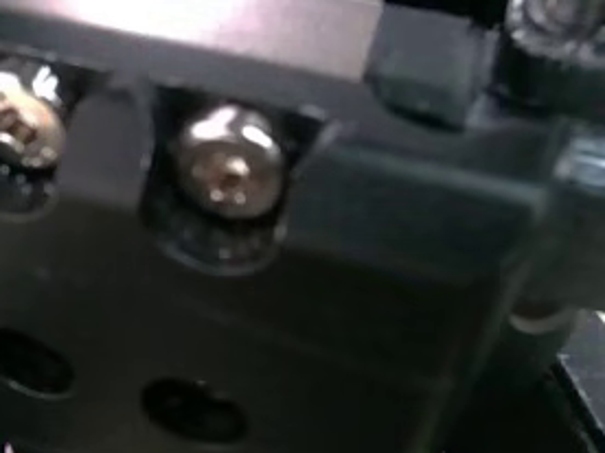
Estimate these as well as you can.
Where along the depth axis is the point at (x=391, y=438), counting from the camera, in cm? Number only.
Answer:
5
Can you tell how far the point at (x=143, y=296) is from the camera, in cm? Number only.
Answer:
5
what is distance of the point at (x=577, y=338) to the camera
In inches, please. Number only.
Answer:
3
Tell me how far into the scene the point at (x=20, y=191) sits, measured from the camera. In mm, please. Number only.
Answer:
46
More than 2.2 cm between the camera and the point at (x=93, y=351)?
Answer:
yes
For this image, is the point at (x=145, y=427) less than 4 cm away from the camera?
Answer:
no
